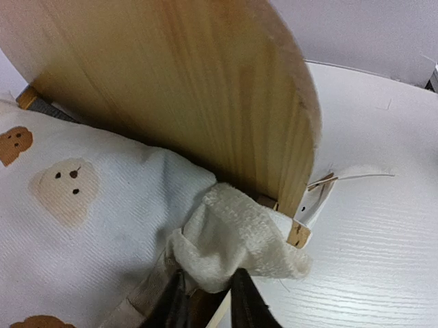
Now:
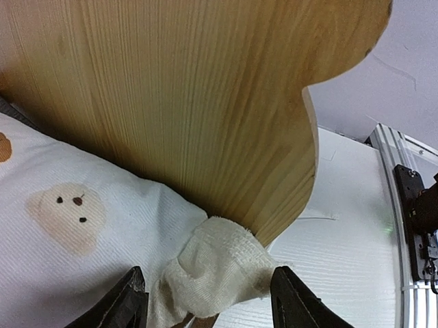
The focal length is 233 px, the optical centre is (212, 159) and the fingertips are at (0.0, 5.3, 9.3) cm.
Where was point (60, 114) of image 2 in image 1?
[78, 100]
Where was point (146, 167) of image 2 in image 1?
[151, 133]
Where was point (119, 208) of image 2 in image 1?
[115, 177]
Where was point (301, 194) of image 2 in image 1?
[300, 135]
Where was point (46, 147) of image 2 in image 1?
[63, 132]
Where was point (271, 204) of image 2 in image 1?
[274, 156]
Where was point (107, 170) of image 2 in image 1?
[108, 141]
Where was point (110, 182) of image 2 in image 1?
[107, 153]
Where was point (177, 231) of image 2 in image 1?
[182, 197]
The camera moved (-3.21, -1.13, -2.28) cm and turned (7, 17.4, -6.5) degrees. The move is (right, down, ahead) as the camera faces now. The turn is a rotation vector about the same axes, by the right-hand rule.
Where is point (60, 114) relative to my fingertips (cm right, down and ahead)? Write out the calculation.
In image 1: (78, 100)
Lens distortion: large, but it mostly cancels out here
With the camera's turn undone = (78, 100) rotated by (-7, -17.4, 6.5) degrees = (-24, 96)
Disparity in x = -24 − 60 = -84 px
Pixels from centre = -24 − 212 = -236 px
Depth = (focal length × move right − pixels from centre × move ahead) ÷ disparity = (233 × (-3.21) − (-236) × (-2.28)) ÷ (-84) = (-747.93 − 538.08) ÷ (-84) = -1286.01 ÷ (-84) = 15.3 cm
Right of the camera ≈ -11.8 cm
Down from the camera ≈ -3.6 cm
Offset = (right, down, depth) − fingertips = (-11.8, -3.6, 15.3) − (0.0, 5.3, 9.3) = (-11.8, -8.9, 6.0) cm
Between the fingers? no
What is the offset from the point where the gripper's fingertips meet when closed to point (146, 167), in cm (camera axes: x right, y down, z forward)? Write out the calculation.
In image 1: (151, 133)
Lens distortion: small
With the camera's turn undone = (151, 133) rotated by (-7, -17.4, 6.5) degrees = (69, 148)
Disparity in x = 69 − 146 = -77 px
Pixels from centre = 69 − 212 = -143 px
Depth = (focal length × move right − pixels from centre × move ahead) ÷ disparity = (233 × (-3.21) − (-143) × (-2.28)) ÷ (-77) = (-747.93 − 326.04) ÷ (-77) = -1073.97 ÷ (-77) = 13.9 cm
Right of the camera = (x − centre x) × depth ÷ focal length = (146 − 212) × 13.9 ÷ 233 = -3.9 cm
Down from the camera = (y − centre y) × depth ÷ focal length = (167 − 159) × 13.9 ÷ 233 = 0.5 cm
Offset = (right, down, depth) − fingertips = (-3.9, 0.5, 13.9) − (0.0, 5.3, 9.3) = (-3.9, -4.8, 4.6) cm
Between the fingers? no
